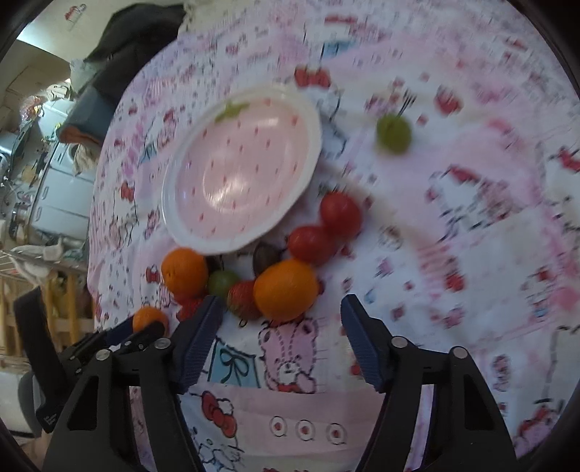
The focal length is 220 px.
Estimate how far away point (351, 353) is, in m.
0.121
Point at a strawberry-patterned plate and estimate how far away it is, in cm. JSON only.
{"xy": [181, 225], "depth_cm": 22.6}
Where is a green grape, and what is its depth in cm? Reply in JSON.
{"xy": [222, 282], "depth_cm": 18.1}
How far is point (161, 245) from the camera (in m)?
0.241
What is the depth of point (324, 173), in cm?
17.4
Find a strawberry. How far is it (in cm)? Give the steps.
Position in the image: (242, 298)
Edge pixels: (239, 281), (246, 319)
Size in the image = sqrt((246 - 239)^2 + (319 - 281)^2) = 39 px
Real size ≈ 2.9 cm
Distance from the camera = focal length * real size / size in the image = 220 * 2.9 / 39 = 16.4 cm
